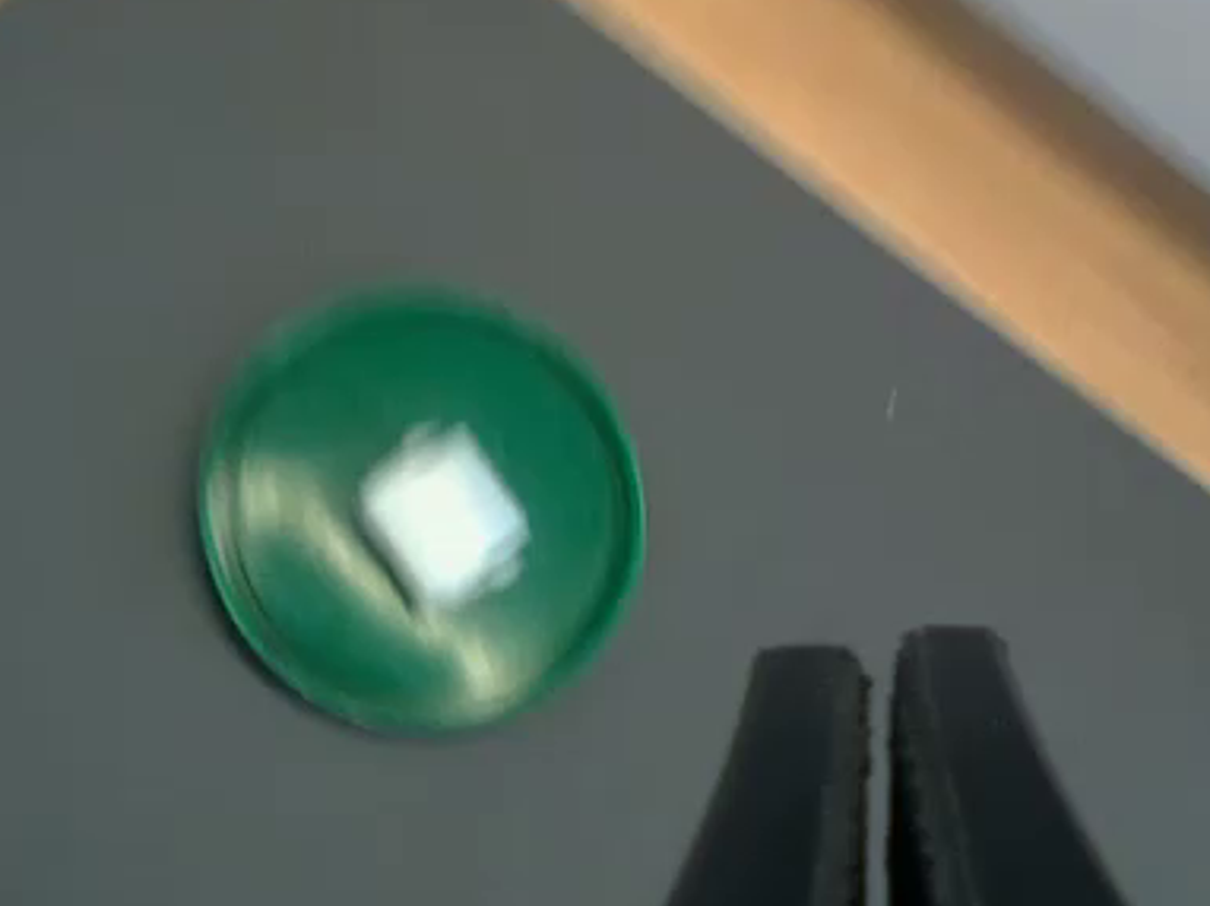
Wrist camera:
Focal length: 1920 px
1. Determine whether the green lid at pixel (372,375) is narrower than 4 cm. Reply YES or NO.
NO.
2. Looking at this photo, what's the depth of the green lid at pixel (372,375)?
38.5 cm.
